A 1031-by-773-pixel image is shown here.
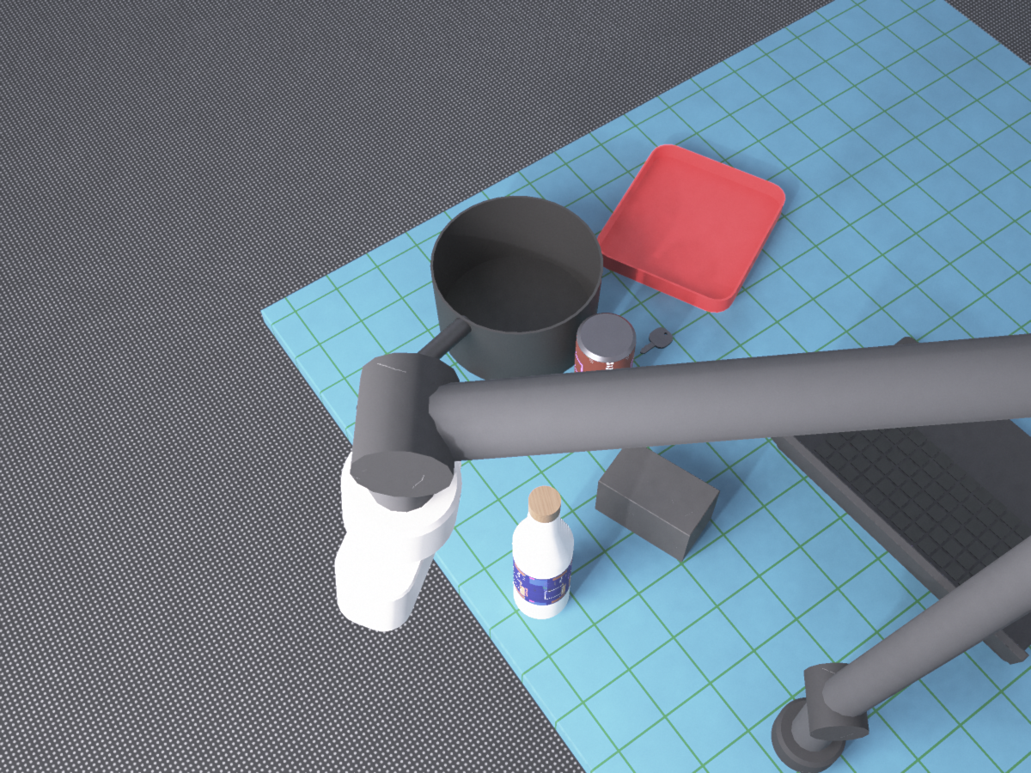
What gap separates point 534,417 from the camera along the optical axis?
0.57m

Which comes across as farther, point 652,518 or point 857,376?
point 652,518

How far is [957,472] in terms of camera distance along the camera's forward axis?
4.289 feet

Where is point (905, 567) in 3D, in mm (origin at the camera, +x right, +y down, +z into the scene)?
(425, 197, 1258)

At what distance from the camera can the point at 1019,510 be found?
1284mm

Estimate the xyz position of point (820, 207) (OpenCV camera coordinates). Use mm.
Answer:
(402, -236, 1523)

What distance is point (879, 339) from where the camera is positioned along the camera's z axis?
141.6 cm

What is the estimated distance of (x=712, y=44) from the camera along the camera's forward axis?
2.80 meters

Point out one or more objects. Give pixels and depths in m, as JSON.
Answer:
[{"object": "bottle", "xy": [542, 556], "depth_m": 1.106}, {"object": "box", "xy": [655, 500], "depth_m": 1.228}]

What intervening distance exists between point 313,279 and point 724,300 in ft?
4.08

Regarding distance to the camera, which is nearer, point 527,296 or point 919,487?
point 919,487

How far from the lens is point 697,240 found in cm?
149.2

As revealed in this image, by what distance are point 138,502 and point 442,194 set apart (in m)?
0.93

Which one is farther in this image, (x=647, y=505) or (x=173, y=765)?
(x=173, y=765)

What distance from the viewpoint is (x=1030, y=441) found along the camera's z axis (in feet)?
4.36

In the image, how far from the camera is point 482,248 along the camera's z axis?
1451 mm

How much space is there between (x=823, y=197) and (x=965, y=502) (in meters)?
0.46

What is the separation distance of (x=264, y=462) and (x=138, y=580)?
1.026 ft
